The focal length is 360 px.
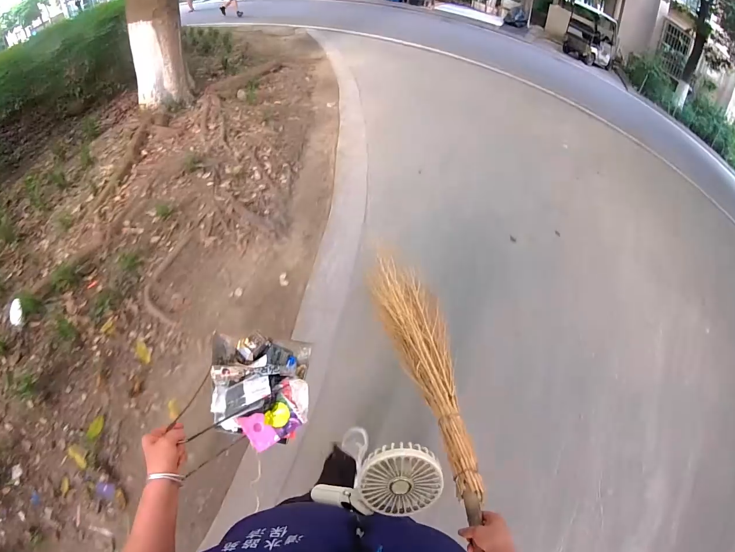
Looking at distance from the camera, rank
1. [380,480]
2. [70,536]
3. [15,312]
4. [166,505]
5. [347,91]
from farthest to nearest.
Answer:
1. [347,91]
2. [15,312]
3. [70,536]
4. [166,505]
5. [380,480]

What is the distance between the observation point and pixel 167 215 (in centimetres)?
177.2

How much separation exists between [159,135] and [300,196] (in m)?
1.256

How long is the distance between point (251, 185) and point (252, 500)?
1.721m

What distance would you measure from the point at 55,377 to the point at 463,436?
5.296 feet

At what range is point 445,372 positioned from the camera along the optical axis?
2.888 feet

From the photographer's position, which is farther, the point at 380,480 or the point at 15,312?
the point at 15,312

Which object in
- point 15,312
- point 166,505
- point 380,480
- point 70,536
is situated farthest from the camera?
point 15,312

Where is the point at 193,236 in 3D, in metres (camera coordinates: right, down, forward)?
(-0.919, -0.221, 1.750)

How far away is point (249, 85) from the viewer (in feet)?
9.167

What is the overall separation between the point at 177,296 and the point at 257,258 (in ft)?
1.549

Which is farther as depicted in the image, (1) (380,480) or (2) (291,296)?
(2) (291,296)

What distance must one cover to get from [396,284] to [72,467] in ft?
4.889

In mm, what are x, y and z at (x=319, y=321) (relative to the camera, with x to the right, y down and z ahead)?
(-224, 214, 1666)

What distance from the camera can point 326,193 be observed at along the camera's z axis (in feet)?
7.216

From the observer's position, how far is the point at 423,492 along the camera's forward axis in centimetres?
32.4

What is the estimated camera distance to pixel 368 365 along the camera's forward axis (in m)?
1.473

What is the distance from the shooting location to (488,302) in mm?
1813

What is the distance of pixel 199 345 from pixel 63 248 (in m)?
1.013

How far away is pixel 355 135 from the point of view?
258.3 centimetres

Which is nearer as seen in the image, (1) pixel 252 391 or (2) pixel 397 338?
(1) pixel 252 391

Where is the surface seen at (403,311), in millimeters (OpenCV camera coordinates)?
(105, 104, 1047)

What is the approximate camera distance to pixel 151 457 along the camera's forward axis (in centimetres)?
40.1
